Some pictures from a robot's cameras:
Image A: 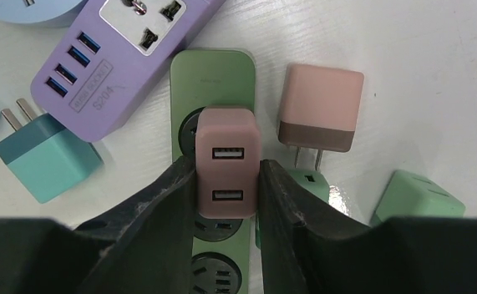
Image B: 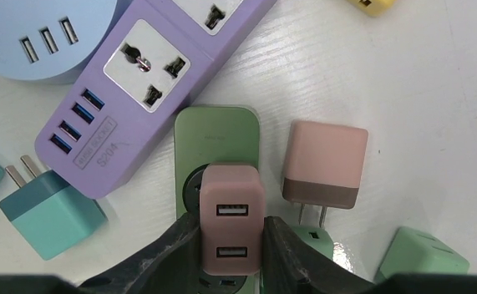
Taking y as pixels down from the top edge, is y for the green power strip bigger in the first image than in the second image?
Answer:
No.
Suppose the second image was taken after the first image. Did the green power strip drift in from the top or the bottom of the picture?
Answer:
The top.
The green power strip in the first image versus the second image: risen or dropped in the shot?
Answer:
Risen.
